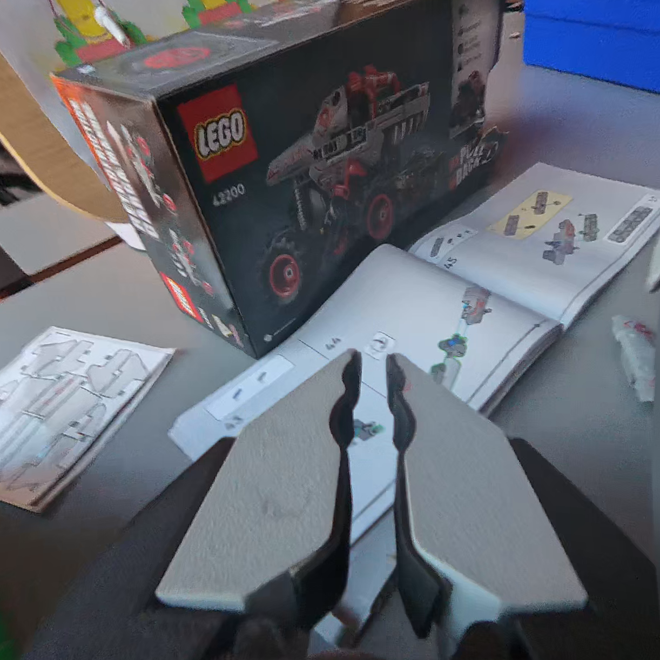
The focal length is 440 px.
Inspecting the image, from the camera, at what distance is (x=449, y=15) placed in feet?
0.929

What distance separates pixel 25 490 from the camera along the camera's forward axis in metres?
0.231

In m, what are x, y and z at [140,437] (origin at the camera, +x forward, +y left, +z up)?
(0.245, 0.102, -0.062)

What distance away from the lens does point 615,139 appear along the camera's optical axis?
42.3cm

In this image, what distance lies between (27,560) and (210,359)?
0.136 m

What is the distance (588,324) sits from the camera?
0.825 feet

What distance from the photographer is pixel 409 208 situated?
0.324 meters

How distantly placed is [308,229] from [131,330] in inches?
5.89

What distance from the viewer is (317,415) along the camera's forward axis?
0.100 metres

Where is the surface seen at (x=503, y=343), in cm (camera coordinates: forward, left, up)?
(22.0, -9.2, -0.8)

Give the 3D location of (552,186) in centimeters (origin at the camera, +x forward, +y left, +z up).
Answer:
(37.5, -19.2, 11.9)

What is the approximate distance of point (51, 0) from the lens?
29.3 cm

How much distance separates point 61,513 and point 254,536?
0.196 metres

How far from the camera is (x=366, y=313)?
10.56 inches

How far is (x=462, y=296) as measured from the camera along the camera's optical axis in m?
0.251
